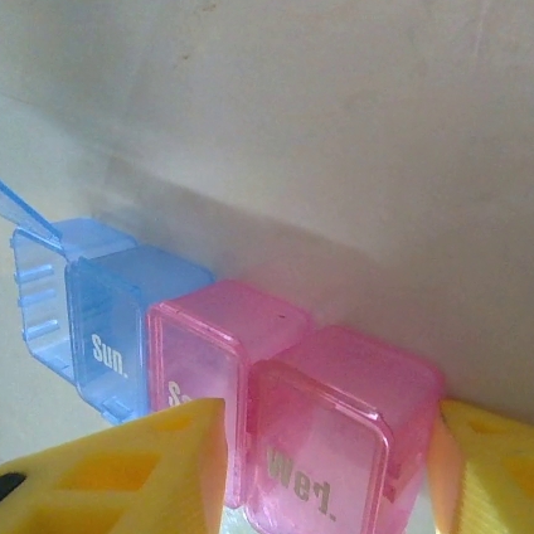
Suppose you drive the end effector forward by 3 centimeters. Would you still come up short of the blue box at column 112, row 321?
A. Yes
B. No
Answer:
B
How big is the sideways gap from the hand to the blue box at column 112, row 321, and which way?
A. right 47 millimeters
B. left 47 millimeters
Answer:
B
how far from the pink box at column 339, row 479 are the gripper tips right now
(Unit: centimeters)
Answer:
1.7 centimeters.
